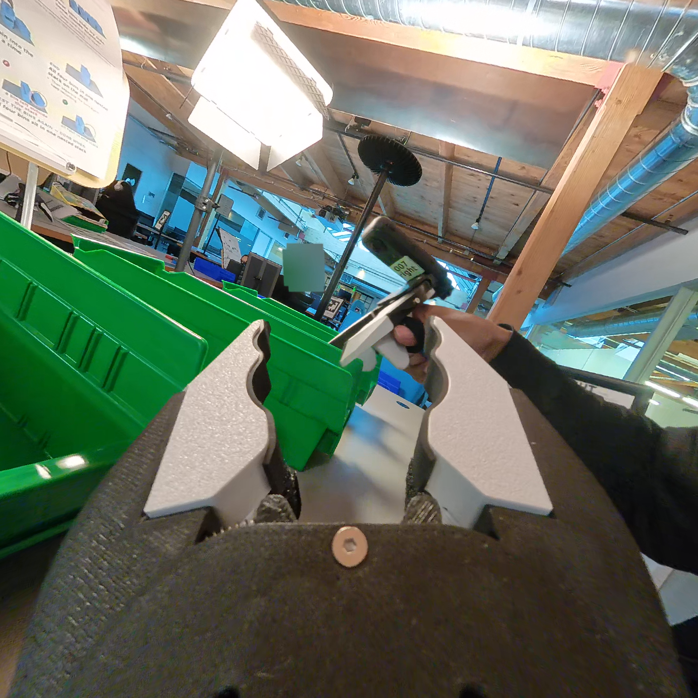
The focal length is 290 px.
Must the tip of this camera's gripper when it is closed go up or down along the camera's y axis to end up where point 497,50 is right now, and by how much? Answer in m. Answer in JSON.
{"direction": "up", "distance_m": 1.836}

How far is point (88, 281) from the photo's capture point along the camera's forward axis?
0.571 feet

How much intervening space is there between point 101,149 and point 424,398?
108.5cm

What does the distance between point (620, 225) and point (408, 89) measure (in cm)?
321.3

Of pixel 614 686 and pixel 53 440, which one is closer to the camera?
pixel 614 686

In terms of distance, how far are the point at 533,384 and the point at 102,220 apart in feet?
8.340

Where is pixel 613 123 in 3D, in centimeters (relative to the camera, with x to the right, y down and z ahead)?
(143.6, -122.5, 159.0)

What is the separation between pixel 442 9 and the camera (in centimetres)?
154.0

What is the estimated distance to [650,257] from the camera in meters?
3.078

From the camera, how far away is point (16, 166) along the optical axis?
1.358m

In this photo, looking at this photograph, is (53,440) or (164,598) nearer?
(164,598)

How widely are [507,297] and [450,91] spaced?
1601 mm

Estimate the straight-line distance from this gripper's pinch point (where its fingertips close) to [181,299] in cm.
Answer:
17.9

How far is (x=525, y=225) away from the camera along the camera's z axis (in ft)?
13.608

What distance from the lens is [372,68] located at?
7.545ft

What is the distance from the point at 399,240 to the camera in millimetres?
328

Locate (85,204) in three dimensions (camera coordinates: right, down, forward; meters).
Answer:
(-1.696, -0.929, 1.883)

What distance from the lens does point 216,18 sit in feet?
8.258

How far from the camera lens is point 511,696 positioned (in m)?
0.037

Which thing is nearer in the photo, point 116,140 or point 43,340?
point 43,340

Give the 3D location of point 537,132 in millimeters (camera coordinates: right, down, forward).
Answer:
(1261, -1449, 1960)

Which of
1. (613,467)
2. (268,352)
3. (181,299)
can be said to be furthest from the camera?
(613,467)

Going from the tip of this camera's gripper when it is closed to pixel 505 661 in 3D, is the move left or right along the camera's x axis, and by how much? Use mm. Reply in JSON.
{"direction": "right", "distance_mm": 21}

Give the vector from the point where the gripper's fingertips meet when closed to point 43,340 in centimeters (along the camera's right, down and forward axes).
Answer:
(-18.6, 1.1, 2.6)

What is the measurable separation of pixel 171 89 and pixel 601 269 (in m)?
7.328

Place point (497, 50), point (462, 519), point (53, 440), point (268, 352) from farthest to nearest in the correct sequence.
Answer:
point (497, 50) → point (53, 440) → point (268, 352) → point (462, 519)

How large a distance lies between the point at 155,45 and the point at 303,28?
1703mm
